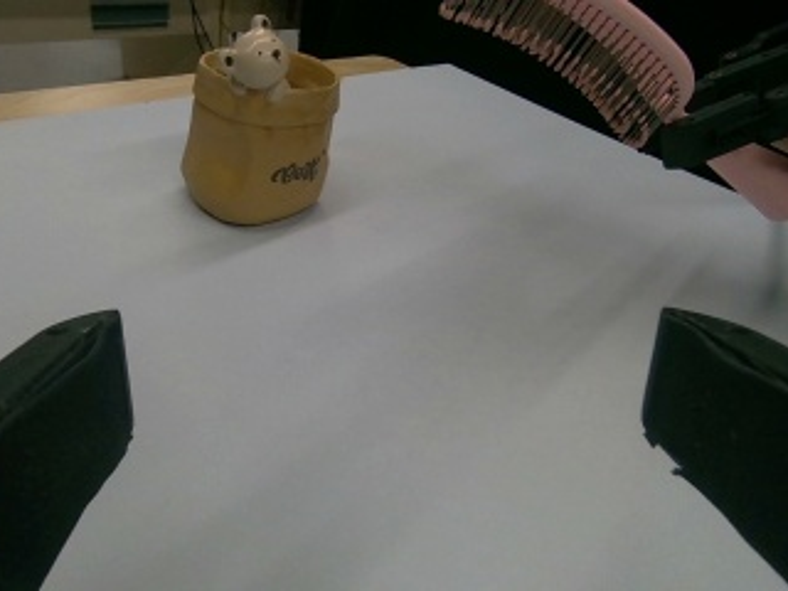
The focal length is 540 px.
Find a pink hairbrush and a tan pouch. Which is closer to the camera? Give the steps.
Pink hairbrush: at (592, 38), depth ≈ 22.5 cm
Tan pouch: at (254, 161), depth ≈ 27.5 cm
Comparison: 22.5 < 27.5
Closer: pink hairbrush
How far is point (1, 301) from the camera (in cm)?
22.5
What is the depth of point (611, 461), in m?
0.22
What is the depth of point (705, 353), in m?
0.08
